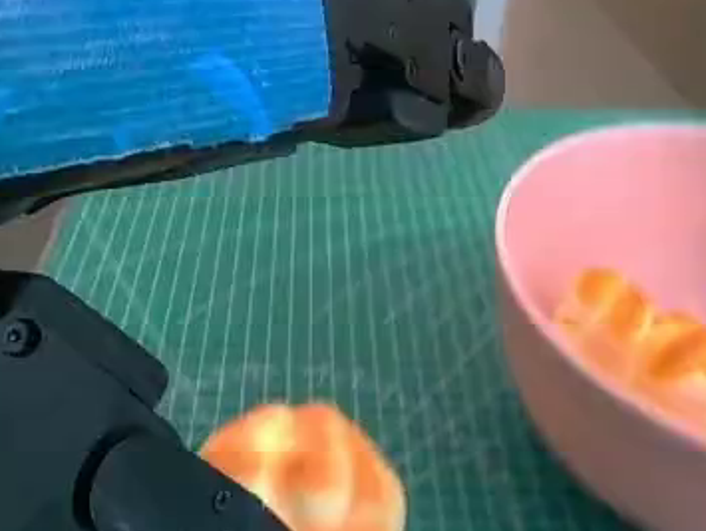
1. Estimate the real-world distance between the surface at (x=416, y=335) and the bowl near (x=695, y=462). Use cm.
16.8 centimetres.
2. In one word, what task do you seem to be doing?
Sorting
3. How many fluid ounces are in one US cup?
Eight fluid ounces
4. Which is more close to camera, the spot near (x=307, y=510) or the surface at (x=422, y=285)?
The spot near (x=307, y=510).
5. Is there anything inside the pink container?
Yes, something orange-yellow and lumpy.
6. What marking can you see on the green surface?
It has a pattern of thin, pale grid lines.
